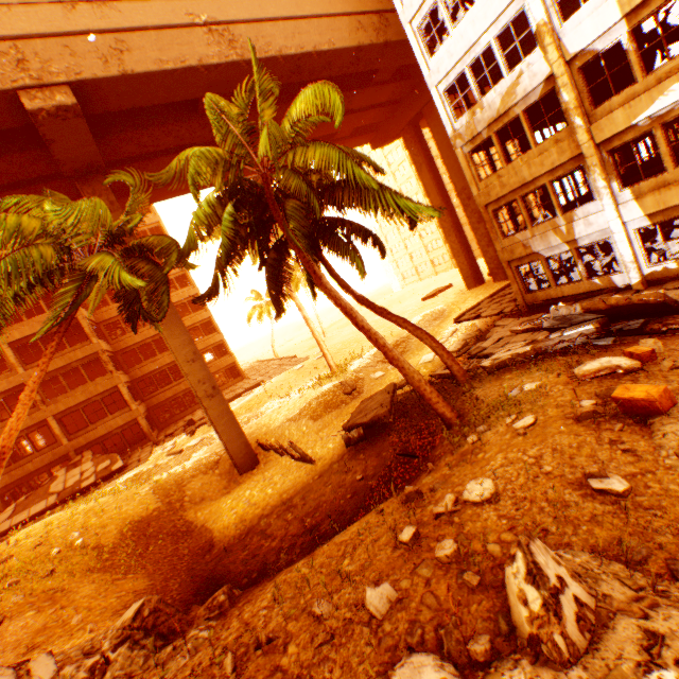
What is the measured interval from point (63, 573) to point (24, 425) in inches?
767

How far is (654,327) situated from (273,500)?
13937 millimetres

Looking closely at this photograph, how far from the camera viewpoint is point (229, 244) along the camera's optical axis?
1122cm

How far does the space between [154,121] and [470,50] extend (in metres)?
15.1

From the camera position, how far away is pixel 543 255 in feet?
51.3

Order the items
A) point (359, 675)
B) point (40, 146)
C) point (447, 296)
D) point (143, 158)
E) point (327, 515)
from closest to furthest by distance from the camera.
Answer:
1. point (359, 675)
2. point (327, 515)
3. point (40, 146)
4. point (143, 158)
5. point (447, 296)

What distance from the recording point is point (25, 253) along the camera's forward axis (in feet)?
25.0

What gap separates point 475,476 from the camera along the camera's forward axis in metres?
6.09

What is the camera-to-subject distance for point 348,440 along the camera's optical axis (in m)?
13.7

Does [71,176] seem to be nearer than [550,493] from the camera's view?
No

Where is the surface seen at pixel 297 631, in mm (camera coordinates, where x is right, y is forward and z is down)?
(-549, 4445, 3827)

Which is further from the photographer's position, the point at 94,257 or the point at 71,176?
the point at 71,176

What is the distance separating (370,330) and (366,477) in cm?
503

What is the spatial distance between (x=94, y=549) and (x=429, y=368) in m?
16.5

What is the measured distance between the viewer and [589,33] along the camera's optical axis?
36.4ft

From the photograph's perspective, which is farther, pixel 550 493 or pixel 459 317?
pixel 459 317

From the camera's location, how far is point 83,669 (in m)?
5.78

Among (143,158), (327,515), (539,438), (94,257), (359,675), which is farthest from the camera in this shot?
(143,158)

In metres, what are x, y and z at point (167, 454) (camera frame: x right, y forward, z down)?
(-11.50, 22.64, 7.68)

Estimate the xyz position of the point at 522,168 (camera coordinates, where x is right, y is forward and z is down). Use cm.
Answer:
(786, 1458, -736)

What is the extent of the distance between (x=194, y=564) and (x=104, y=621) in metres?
3.89

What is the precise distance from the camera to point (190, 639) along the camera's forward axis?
217 inches

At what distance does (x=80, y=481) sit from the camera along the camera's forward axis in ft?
74.8
